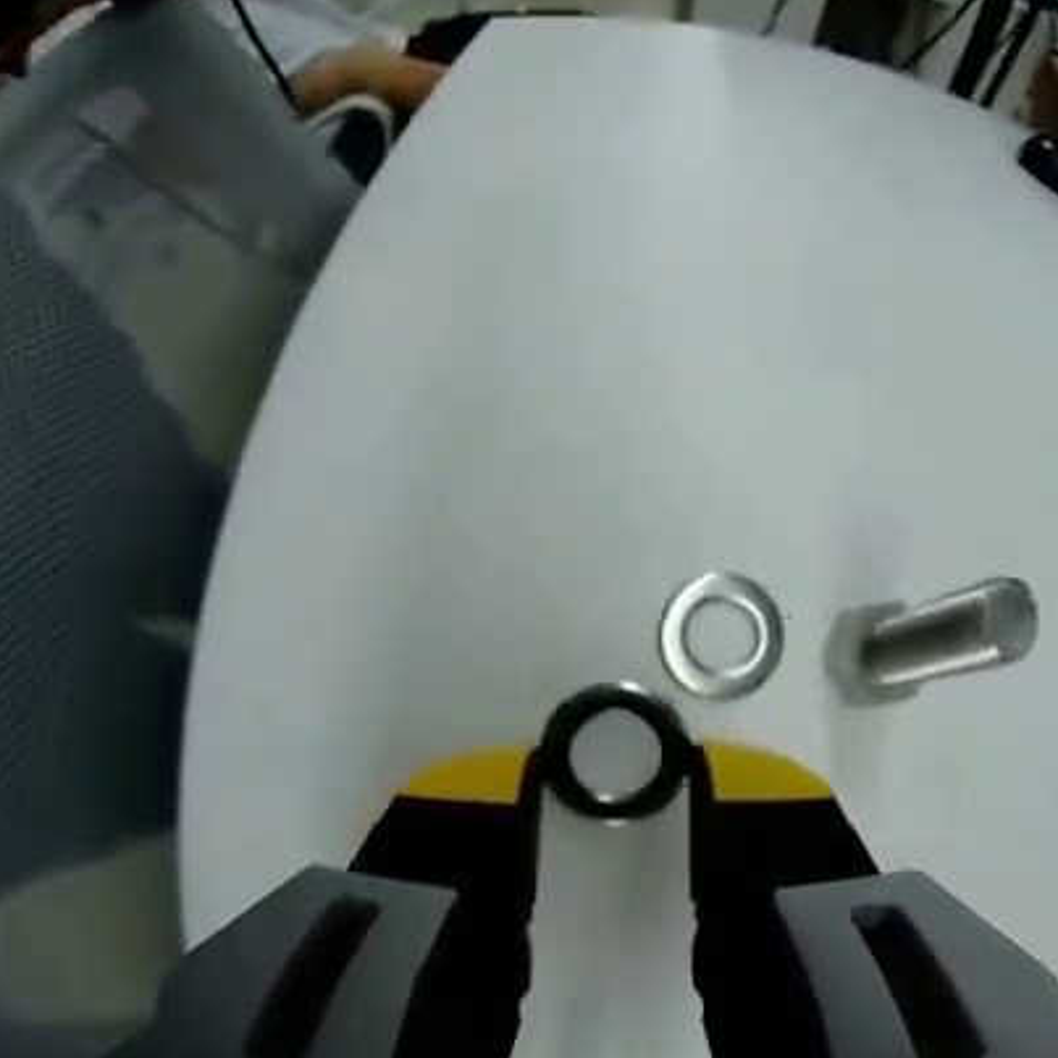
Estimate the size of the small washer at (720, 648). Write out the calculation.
Physical size ~ 3.6 cm
Edges: (720, 573), (720, 697)
Apparent size = 697 - 573 = 124 px
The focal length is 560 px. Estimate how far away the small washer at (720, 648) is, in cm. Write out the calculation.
Depth = focal length * physical size / apparent size = 560 * 3.6 / 124 = 16.3 cm
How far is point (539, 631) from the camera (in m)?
0.152
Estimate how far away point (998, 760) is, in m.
0.136
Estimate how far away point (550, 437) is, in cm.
17.3
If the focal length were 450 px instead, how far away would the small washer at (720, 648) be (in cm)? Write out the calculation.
Depth = focal length * physical size / apparent size = 450 * 3.6 / 124 = 13.1 cm
